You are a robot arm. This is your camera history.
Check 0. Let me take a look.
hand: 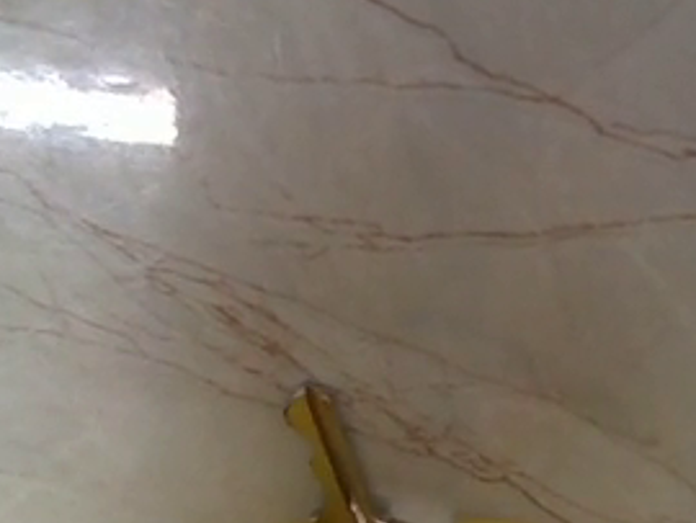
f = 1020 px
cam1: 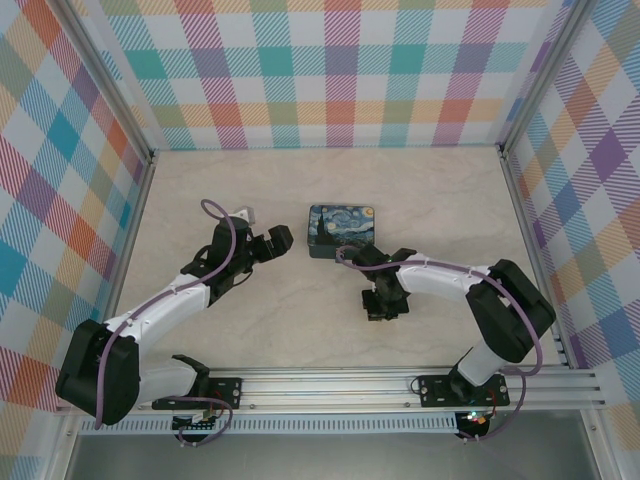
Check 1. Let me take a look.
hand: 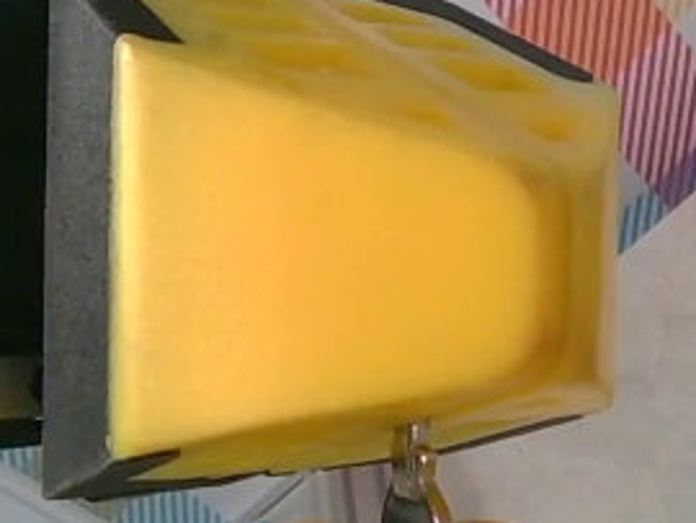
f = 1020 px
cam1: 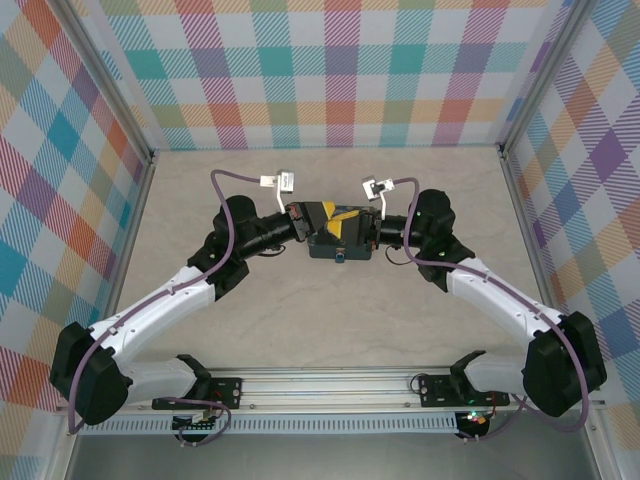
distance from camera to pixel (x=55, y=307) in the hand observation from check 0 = 8.5 cm
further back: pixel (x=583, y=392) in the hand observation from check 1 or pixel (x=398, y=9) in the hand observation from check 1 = pixel (x=398, y=9) in the hand observation from check 1
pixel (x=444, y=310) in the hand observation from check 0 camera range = 8.0 cm
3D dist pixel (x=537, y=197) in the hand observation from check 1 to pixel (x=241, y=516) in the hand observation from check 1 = 80.9 cm
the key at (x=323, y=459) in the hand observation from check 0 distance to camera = 8.9 cm
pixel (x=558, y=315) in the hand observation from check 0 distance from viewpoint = 8.0 cm
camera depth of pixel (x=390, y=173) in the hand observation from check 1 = 7.2 cm
